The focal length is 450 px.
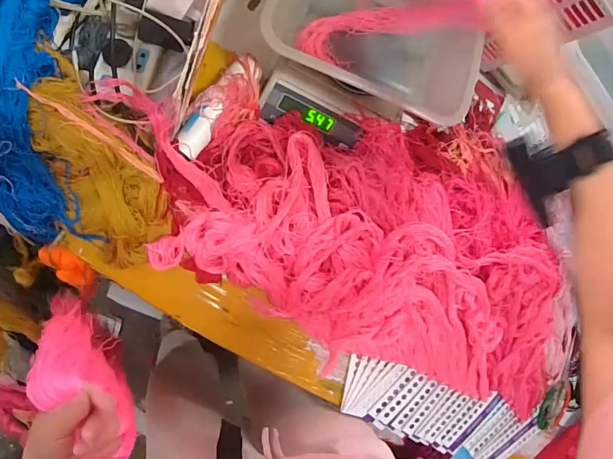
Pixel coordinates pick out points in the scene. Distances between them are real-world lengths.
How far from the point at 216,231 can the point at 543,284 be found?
522 millimetres

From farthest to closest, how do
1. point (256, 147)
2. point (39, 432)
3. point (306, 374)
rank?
point (306, 374), point (256, 147), point (39, 432)

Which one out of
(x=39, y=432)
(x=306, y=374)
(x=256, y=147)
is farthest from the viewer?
(x=306, y=374)

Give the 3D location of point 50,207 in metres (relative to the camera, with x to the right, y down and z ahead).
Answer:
(-0.311, -0.018, 0.482)

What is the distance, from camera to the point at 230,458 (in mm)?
447

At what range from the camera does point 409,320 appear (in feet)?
1.970

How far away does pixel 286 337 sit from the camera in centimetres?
63.6

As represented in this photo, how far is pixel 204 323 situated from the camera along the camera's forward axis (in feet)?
1.968

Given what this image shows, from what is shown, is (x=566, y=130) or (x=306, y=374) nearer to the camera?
(x=566, y=130)

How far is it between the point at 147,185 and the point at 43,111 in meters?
0.159

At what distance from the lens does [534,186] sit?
1.009 feet

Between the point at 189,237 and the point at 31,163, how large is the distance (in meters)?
0.224

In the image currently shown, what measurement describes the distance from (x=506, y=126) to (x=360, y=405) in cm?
51.6

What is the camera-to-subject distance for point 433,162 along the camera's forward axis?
60.3cm

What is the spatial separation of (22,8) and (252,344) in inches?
21.44

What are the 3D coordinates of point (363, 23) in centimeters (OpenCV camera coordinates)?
(7.9, -26.6, 53.5)

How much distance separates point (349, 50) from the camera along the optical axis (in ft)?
1.858

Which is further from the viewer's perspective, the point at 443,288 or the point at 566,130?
the point at 443,288

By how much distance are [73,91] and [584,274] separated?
0.564 m

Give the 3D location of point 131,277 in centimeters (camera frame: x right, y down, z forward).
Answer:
(-23.1, 7.0, 56.2)

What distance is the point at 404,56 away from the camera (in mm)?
569

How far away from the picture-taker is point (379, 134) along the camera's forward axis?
1.903 feet
